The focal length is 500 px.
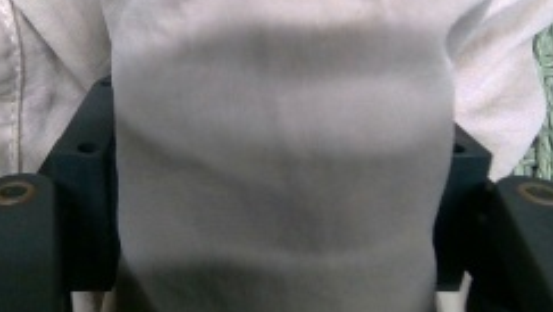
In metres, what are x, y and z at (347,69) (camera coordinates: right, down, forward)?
(0.009, -0.012, 0.067)

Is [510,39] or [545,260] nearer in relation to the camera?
[545,260]

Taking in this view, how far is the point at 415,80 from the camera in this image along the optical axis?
70 millimetres

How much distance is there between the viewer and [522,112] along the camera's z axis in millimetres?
127

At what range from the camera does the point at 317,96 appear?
6.6 centimetres

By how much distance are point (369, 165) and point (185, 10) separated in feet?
0.108

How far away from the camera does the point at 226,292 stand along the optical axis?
0.234 ft

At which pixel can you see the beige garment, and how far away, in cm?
(271, 135), 6.7 cm

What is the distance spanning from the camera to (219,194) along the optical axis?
0.229ft

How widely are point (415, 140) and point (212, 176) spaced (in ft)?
0.094

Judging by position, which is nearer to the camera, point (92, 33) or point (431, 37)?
point (431, 37)

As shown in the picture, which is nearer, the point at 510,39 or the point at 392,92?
the point at 392,92

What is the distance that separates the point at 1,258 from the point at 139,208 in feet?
0.069

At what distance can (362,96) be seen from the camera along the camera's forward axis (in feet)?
0.221

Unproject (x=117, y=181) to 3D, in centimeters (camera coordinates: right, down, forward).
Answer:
(-2.7, 0.4, 8.2)

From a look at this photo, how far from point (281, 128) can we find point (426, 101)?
0.021 meters

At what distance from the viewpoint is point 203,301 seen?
7.2cm

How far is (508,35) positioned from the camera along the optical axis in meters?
0.113
